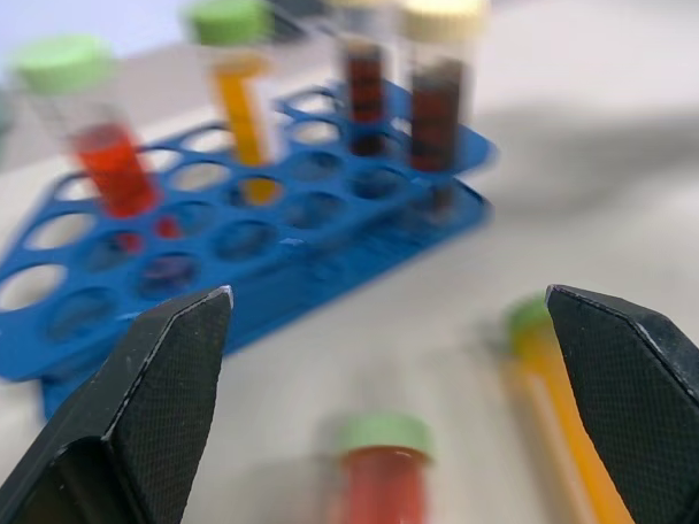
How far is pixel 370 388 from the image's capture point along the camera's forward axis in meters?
0.183

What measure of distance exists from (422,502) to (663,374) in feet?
0.319

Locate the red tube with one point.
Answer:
(376, 485)

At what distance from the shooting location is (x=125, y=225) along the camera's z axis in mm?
207

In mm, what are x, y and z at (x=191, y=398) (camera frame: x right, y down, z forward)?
(-27, 23, 77)

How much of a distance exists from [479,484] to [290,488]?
0.213ft

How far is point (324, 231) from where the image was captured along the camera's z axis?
19.8 centimetres

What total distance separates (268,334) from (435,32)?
0.146m

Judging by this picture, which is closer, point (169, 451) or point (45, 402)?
point (169, 451)

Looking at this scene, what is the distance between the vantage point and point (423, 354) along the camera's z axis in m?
0.194

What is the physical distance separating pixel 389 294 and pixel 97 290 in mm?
126

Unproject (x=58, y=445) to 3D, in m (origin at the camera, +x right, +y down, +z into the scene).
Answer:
(-0.036, 0.022, 0.055)

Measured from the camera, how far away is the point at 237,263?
0.187m

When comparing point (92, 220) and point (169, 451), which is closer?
point (169, 451)

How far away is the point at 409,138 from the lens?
0.221 meters

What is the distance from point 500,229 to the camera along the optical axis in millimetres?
242

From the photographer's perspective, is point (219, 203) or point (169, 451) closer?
point (169, 451)

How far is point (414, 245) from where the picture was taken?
9.33 inches
